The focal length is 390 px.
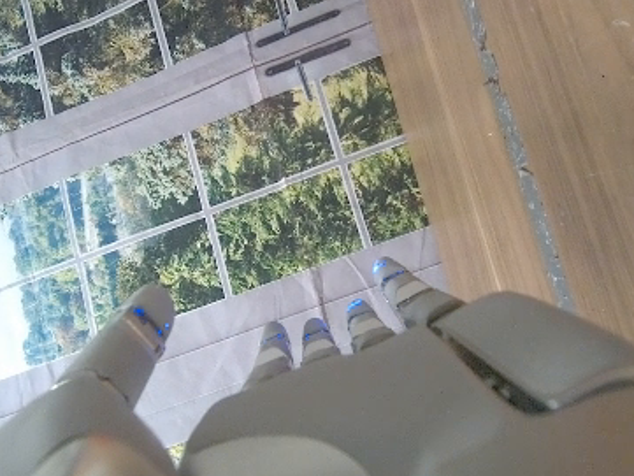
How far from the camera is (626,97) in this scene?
0.555ft

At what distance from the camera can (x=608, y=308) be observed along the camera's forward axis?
0.685 feet

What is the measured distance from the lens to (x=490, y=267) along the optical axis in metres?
0.354

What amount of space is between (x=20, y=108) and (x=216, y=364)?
0.478 meters

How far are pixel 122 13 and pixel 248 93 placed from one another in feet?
0.794

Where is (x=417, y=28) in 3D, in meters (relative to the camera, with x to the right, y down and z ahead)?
(0.096, -0.183, 0.397)

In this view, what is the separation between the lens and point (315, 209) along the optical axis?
53.8 centimetres

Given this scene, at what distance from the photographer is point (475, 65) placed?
0.294m

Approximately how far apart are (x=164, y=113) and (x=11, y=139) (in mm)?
245

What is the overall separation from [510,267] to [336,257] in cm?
24.7

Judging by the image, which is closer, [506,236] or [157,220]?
[506,236]

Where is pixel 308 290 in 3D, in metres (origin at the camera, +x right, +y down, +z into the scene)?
(-0.012, 0.066, 0.519)

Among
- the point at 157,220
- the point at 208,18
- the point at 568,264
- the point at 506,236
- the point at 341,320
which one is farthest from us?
the point at 208,18

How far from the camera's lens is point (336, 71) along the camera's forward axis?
56.7 centimetres

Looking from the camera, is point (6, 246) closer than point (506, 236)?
No

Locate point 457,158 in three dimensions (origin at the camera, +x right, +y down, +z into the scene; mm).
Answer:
(128, -65, 372)

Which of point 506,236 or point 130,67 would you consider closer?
point 506,236

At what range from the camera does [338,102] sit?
22.05 inches

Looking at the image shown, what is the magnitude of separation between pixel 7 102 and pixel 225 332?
1.579ft

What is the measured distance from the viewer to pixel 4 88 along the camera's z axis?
0.615 m

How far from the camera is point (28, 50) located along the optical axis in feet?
2.047

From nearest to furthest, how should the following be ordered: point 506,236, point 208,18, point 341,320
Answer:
1. point 506,236
2. point 341,320
3. point 208,18

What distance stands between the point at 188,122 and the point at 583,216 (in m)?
0.508
